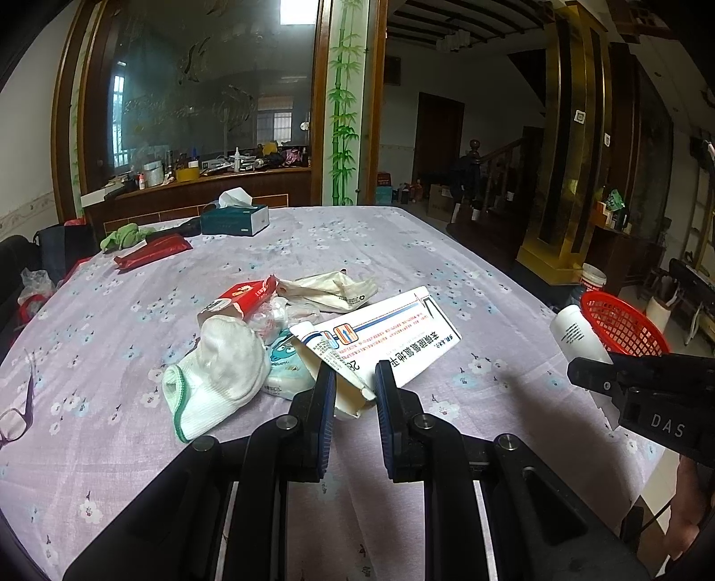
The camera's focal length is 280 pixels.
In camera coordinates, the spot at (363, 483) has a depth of 152 mm.
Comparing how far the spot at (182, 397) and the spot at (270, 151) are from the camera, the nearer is the spot at (182, 397).
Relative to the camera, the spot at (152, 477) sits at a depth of 126 mm.
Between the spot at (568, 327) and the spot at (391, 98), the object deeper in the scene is the spot at (391, 98).
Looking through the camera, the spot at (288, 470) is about 61 mm away.
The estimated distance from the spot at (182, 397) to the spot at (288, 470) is 146 mm.
